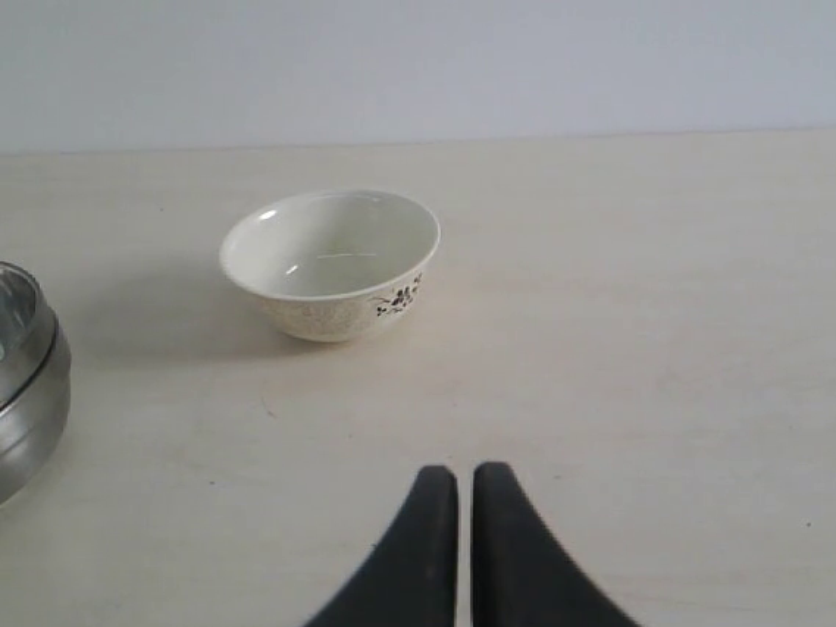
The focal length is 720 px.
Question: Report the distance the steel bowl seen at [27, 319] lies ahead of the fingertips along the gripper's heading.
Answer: 8.0 inches

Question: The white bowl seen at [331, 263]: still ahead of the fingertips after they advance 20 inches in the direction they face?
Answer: nope

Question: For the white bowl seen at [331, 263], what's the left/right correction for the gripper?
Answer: left 3.3 inches

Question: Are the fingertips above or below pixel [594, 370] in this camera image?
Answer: below

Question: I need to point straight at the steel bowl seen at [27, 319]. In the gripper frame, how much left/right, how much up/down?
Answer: left 7.5 inches; down 1.5 inches

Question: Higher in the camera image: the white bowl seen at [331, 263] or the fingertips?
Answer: the white bowl seen at [331, 263]

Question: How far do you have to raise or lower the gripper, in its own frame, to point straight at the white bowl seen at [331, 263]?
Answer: down 2.2 inches

